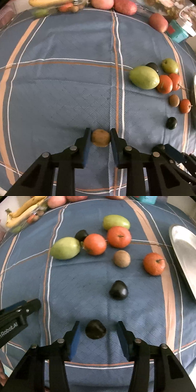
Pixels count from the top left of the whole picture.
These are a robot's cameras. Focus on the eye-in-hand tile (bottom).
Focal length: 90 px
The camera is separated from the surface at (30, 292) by 15.3cm.
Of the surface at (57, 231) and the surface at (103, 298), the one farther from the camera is the surface at (57, 231).
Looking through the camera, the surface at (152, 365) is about 10.7cm away.
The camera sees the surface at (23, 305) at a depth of 10.0cm.
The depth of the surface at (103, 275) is 14.4cm.
